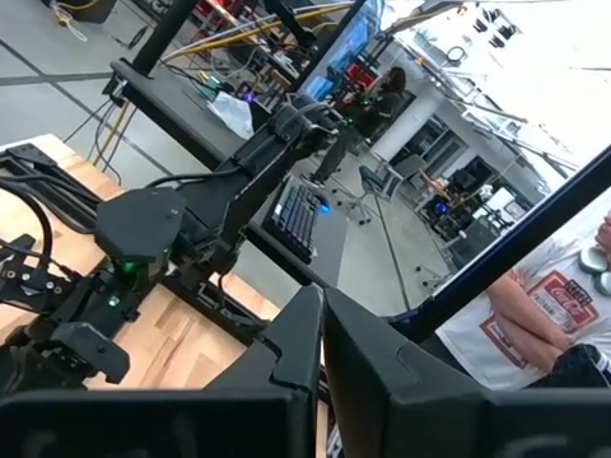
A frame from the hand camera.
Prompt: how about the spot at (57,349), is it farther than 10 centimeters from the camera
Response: Yes

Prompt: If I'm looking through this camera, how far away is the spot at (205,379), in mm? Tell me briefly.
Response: From the viewpoint of this photo, the spot at (205,379) is 640 millimeters away.

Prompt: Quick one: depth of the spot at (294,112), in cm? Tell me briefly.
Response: Relative to the camera, the spot at (294,112) sits at a depth of 50.2 centimeters.

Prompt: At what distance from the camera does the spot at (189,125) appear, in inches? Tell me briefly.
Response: In camera coordinates, the spot at (189,125) has a depth of 38.8 inches.

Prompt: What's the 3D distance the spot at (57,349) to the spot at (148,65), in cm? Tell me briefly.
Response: Straight-line distance, the spot at (57,349) to the spot at (148,65): 87.8 centimeters.

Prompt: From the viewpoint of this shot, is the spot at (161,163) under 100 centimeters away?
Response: No

